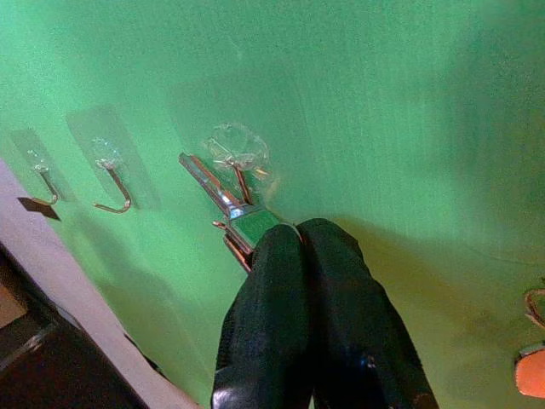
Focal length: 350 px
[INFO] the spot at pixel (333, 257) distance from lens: 8.1 centimetres
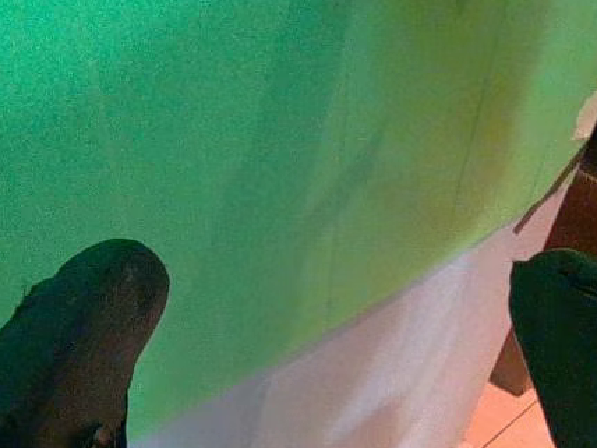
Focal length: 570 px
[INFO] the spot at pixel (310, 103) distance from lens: 26.0 centimetres
